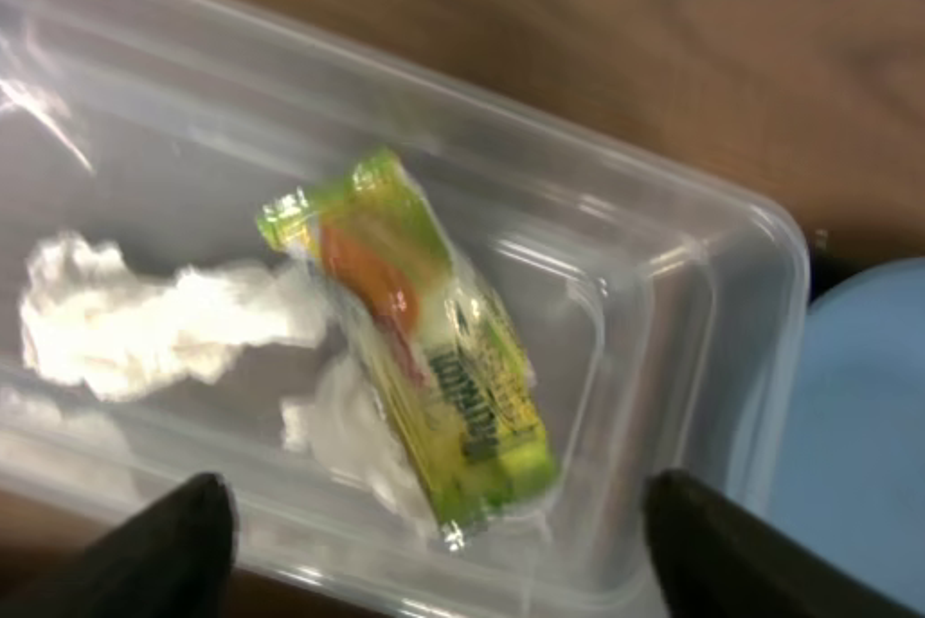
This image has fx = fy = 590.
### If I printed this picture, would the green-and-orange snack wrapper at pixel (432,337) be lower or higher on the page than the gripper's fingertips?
higher

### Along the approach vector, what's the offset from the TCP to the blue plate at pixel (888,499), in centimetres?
12.6

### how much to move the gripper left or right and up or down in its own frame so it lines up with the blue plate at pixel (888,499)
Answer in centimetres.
right by 20.8, down by 12.8

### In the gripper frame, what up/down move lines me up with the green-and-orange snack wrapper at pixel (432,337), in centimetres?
down by 2.7

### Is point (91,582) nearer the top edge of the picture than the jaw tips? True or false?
false

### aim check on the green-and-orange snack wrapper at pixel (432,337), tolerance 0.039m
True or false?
true

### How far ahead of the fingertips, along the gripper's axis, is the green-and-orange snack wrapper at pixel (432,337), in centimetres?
10.0

